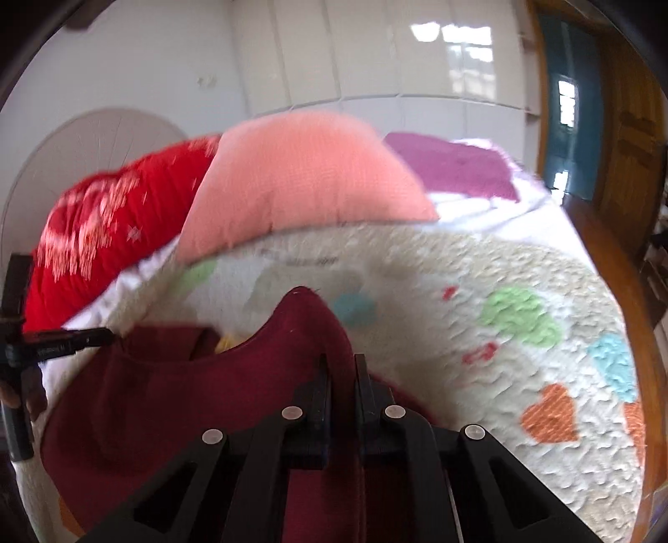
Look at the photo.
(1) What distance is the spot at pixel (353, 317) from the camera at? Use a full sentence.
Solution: The range from the camera to the spot at pixel (353, 317) is 0.24 m.
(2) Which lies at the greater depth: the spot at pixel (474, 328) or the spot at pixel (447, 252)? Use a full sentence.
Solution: Looking at the spot at pixel (474, 328) and the spot at pixel (447, 252), the one further back is the spot at pixel (447, 252).
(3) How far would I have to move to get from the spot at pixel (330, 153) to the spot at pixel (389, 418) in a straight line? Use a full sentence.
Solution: The real-world distance between the spot at pixel (330, 153) and the spot at pixel (389, 418) is approximately 0.34 m.
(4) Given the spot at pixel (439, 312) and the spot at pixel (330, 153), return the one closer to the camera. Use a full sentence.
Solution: Of the spot at pixel (439, 312) and the spot at pixel (330, 153), the camera is closer to the spot at pixel (439, 312).
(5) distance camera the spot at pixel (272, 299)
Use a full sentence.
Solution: The camera depth at the spot at pixel (272, 299) is 0.28 m.
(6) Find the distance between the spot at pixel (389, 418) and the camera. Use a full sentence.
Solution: The distance between the camera and the spot at pixel (389, 418) comes out to 0.07 m.
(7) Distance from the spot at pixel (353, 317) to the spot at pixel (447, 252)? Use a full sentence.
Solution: The estimated distance from the spot at pixel (353, 317) to the spot at pixel (447, 252) is 0.15 m.
